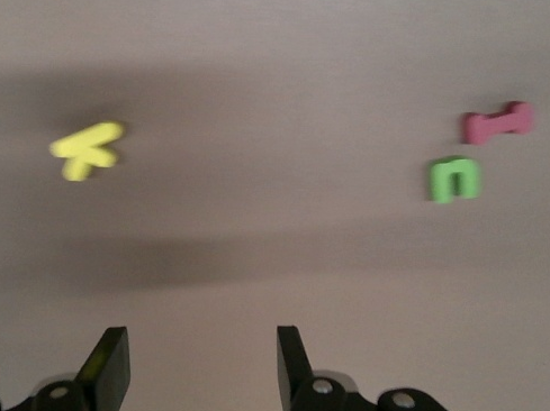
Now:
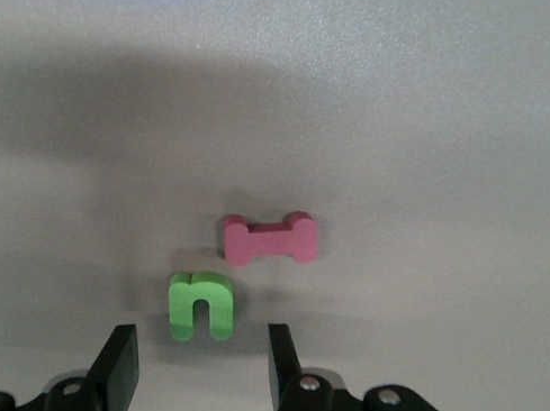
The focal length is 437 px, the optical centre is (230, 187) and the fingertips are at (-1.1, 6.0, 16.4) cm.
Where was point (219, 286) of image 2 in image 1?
[469, 161]
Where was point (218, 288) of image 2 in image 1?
[468, 162]
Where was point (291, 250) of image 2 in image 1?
[513, 128]
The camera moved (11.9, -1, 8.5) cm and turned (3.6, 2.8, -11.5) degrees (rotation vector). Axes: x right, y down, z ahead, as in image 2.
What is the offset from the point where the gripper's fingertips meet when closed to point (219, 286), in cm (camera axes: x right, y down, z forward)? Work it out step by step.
Match in image 1: (469, 161)
Lens distortion: small
With the camera's turn undone = (469, 161) rotated by (-3.6, -2.8, 11.5) degrees = (440, 234)
Disparity in x = 440 - 219 = 221 px
Pixels from centre = 440 - 230 = 210 px
Depth = (focal length · move right - pixels from centre · move ahead) / disparity = (437 · 11.9 - 210 · 8.5) / 221 = (5200.3 - 1785) / 221 = 3415.3 / 221 = 15.5 cm
Right of the camera = (x - centre x) · depth / focal length = (219 - 230) · 15.5 / 437 = -0.4 cm
Down from the camera = (y - centre y) · depth / focal length = (286 - 187) · 15.5 / 437 = 3.5 cm
Offset = (right, down, depth) - fingertips = (-0.4, 3.5, 15.5) - (-1.1, 6.0, 16.4) = (0.7, -2.5, -0.9) cm
Would closing now pinch that exact spot? no
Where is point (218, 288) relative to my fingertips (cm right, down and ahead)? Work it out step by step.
Match in image 1: (468, 162)
Lens distortion: small
With the camera's turn undone = (468, 162) rotated by (-3.6, -2.8, 11.5) degrees = (439, 234)
Disparity in x = 439 - 218 = 221 px
Pixels from centre = 439 - 230 = 209 px
Depth = (focal length · move right - pixels from centre · move ahead) / disparity = (437 · 11.9 - 209 · 8.5) / 221 = (5200.3 - 1776.5) / 221 = 3423.8 / 221 = 15.5 cm
Right of the camera = (x - centre x) · depth / focal length = (218 - 230) · 15.5 / 437 = -0.4 cm
Down from the camera = (y - centre y) · depth / focal length = (288 - 187) · 15.5 / 437 = 3.6 cm
Offset = (right, down, depth) - fingertips = (-0.4, 3.6, 15.5) - (-1.1, 6.0, 16.4) = (0.7, -2.4, -0.9) cm
Would closing now pinch that exact spot? no
